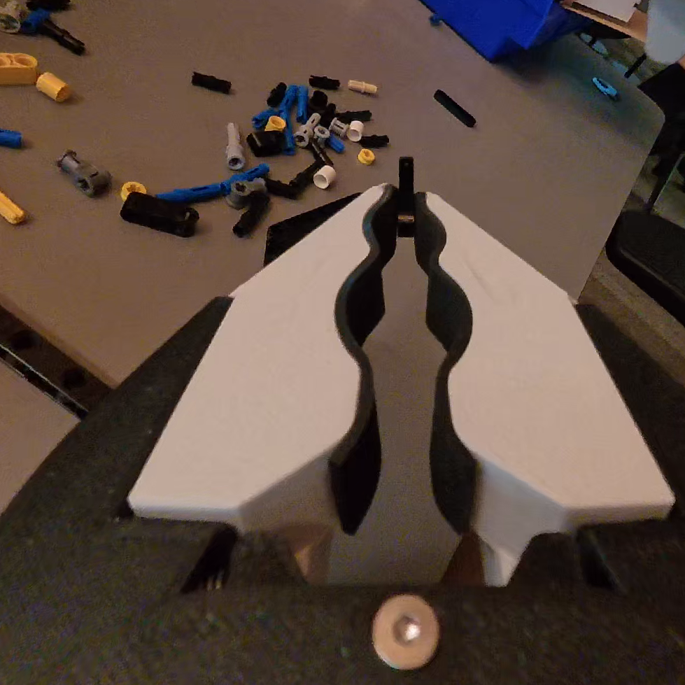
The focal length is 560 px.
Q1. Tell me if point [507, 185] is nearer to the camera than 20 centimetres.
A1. No

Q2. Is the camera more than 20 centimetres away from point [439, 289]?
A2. No

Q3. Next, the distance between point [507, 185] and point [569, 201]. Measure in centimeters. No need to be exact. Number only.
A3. 5

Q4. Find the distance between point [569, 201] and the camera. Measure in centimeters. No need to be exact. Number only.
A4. 33

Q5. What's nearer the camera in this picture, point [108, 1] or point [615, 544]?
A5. point [615, 544]

